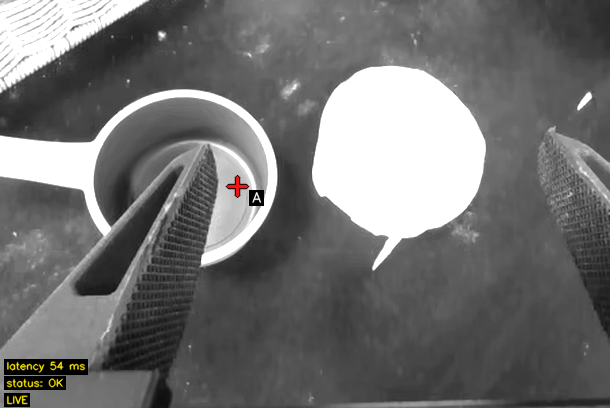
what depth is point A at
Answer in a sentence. The camera is 10.4 in from point A.
